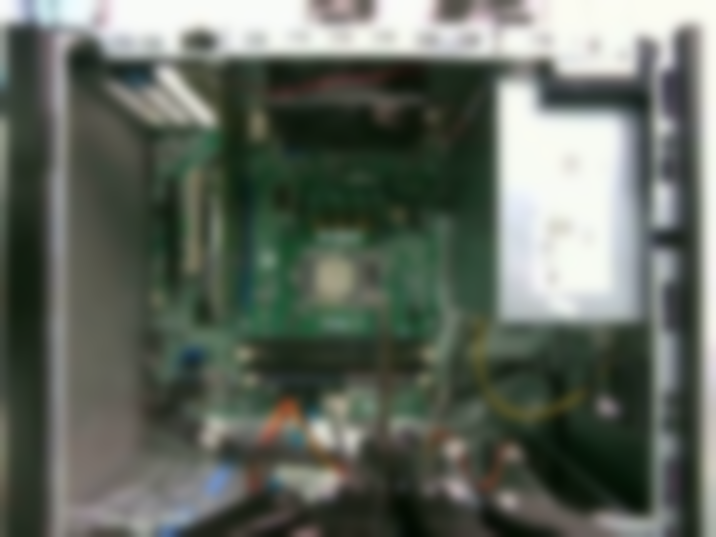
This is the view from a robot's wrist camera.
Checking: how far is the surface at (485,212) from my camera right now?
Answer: 27.2 cm
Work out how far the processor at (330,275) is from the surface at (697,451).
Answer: 26.4 cm
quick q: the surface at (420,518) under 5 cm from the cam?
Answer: no
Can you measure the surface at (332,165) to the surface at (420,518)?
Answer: 32.7 cm
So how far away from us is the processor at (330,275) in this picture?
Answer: 38.2 cm
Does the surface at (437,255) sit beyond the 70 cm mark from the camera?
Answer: no
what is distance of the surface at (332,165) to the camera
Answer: 38.9 cm
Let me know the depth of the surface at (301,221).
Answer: 38.8 cm
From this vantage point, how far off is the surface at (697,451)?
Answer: 22.9 cm
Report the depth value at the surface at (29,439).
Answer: 22.9 cm
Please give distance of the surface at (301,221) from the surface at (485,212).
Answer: 17.0 cm
